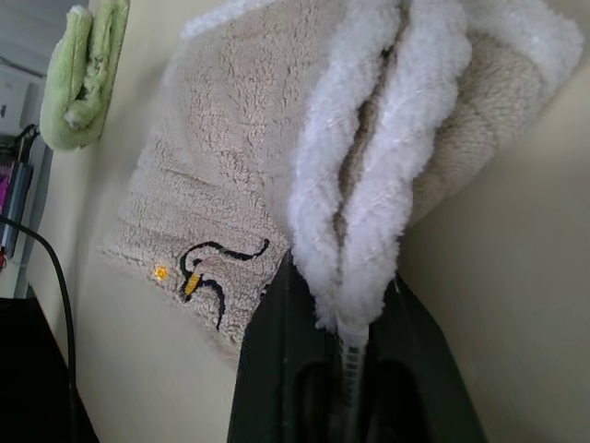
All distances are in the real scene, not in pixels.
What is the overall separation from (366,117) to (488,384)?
61 mm

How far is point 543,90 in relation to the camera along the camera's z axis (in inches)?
2.67

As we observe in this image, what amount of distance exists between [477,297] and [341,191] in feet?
0.14

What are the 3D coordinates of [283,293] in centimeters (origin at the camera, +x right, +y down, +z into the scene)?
(-0.2, 1.3, 6.5)

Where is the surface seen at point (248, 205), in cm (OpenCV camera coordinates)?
(-1.3, -0.5, 10.9)

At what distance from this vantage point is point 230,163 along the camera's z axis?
0.12 metres

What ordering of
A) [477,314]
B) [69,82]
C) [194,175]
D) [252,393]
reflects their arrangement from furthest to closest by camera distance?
1. [69,82]
2. [194,175]
3. [477,314]
4. [252,393]

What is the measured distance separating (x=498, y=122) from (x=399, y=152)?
2.5 cm

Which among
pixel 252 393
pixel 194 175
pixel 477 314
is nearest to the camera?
pixel 252 393

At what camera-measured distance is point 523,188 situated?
0.231ft

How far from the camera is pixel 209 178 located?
124 mm

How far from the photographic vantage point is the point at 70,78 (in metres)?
0.35

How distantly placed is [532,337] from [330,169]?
2.09 inches

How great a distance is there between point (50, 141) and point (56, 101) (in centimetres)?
4.4

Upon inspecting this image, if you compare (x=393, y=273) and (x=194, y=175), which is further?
(x=194, y=175)

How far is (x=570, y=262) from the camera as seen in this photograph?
2.74 inches

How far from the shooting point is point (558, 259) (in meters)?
0.07

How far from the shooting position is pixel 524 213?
2.90 inches

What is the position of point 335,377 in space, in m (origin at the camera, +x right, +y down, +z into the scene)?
(0.007, 0.027, 0.063)

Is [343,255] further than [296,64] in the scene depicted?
No

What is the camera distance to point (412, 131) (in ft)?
0.20

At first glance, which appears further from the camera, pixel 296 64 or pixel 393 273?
pixel 296 64
